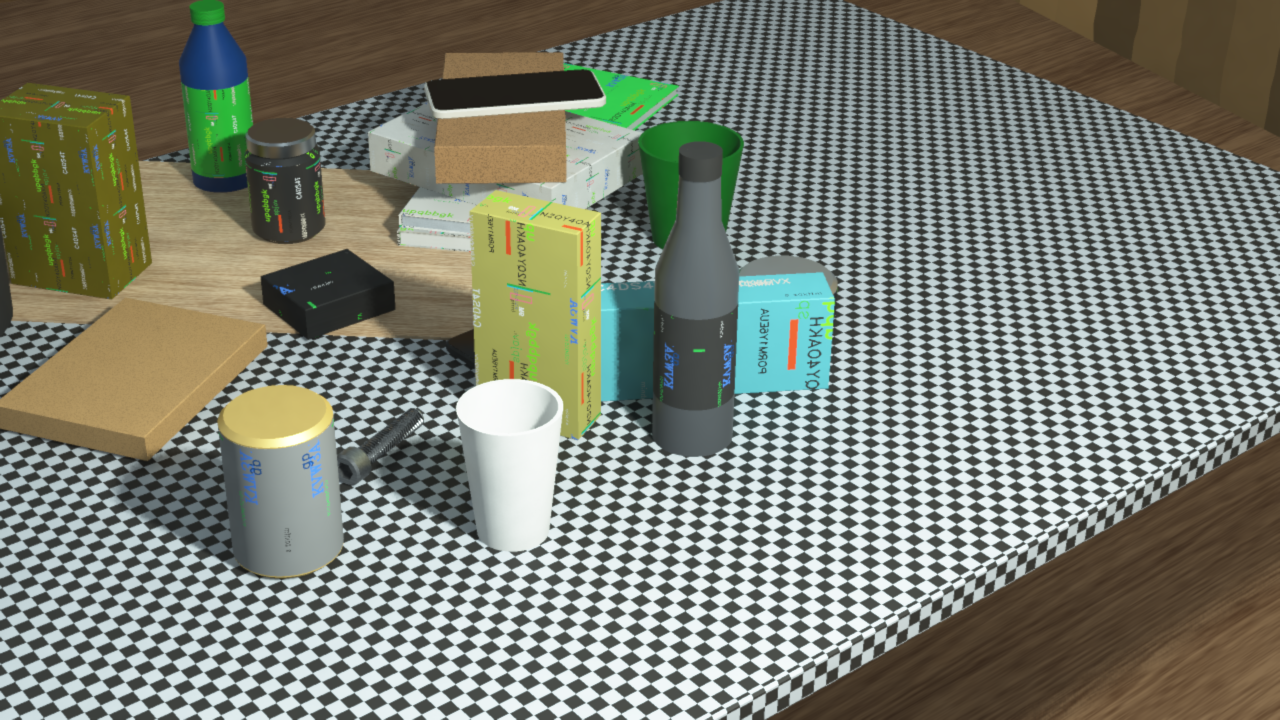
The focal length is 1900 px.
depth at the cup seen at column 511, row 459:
1.24 metres
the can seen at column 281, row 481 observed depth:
1.21 metres
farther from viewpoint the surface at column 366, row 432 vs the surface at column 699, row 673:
the surface at column 366, row 432
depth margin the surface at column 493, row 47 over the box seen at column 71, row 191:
2.54 metres
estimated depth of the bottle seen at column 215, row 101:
1.71 metres
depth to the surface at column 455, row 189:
1.68 metres
